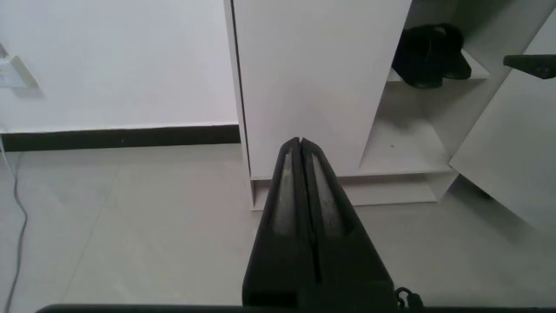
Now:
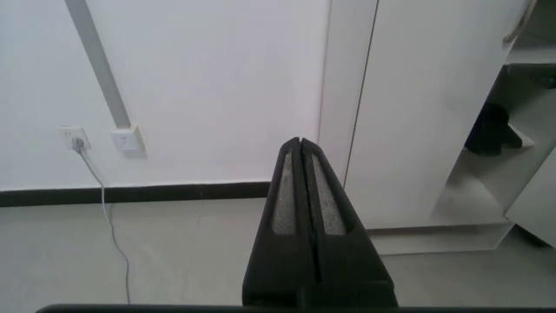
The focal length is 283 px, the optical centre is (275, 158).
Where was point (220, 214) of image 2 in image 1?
[139, 162]
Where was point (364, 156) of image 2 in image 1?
[256, 84]
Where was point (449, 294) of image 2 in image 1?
[381, 249]
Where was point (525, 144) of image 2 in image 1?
[477, 76]
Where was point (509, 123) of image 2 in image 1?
[462, 50]
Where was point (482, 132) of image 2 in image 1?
[423, 59]
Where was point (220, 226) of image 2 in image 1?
[136, 176]
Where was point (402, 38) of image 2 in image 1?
out of view
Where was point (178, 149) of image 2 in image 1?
[77, 87]
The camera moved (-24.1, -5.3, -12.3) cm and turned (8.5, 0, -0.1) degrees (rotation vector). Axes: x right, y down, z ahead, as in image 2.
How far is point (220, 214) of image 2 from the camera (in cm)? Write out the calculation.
Same point in image 1: (139, 162)
Lens distortion: small
With the camera's turn undone = (139, 162) rotated by (-8.5, 0, 0.1) degrees = (137, 204)
Disparity in x = 137 − 220 = -83 px
Pixels from centre = 137 − 275 = -138 px
Depth = (focal length × move right − pixels from centre × move ahead) ÷ disparity = (283 × (-24.1) − (-138) × (-12.3)) ÷ (-83) = (-6820.3 − 1697.4) ÷ (-83) = -8517.7 ÷ (-83) = 102.6 cm
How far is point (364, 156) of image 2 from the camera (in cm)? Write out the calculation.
Same point in image 1: (256, 84)
Lens distortion: small
With the camera's turn undone = (256, 84) rotated by (-8.5, 0, 0.1) degrees = (257, 127)
Disparity in x = 257 − 364 = -107 px
Pixels from centre = 257 − 275 = -18 px
Depth = (focal length × move right − pixels from centre × move ahead) ÷ disparity = (283 × (-24.1) − (-18) × (-12.3)) ÷ (-107) = (-6820.3 − 221.4) ÷ (-107) = -7041.7 ÷ (-107) = 65.8 cm
